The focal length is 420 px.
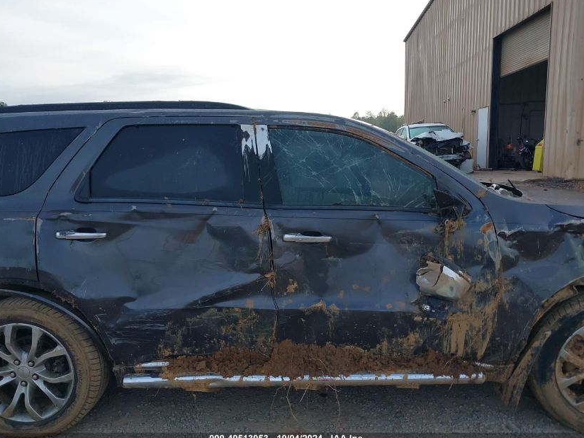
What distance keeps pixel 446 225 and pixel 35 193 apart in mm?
2412

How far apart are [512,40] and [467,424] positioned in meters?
13.4

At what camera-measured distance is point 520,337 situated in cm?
246

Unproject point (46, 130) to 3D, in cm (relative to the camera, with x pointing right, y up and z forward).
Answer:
(-151, 54, 262)

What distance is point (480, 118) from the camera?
50.6ft

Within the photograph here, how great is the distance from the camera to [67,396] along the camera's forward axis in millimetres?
2566

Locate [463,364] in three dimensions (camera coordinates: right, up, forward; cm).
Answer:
(102, -86, 252)

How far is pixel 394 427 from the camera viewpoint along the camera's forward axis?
262 centimetres

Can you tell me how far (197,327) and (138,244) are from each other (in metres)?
0.60

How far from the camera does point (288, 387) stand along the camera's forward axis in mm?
2718

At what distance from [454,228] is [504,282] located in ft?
1.37

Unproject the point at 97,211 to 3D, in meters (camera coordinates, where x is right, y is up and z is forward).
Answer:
(-1.13, 0.04, 2.47)

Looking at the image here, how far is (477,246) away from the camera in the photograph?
2.42 meters

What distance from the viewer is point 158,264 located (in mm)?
2462

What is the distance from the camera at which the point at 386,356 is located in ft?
8.27

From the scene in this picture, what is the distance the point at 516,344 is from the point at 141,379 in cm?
221

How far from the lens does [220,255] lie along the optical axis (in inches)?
97.0

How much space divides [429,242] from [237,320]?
3.95 feet
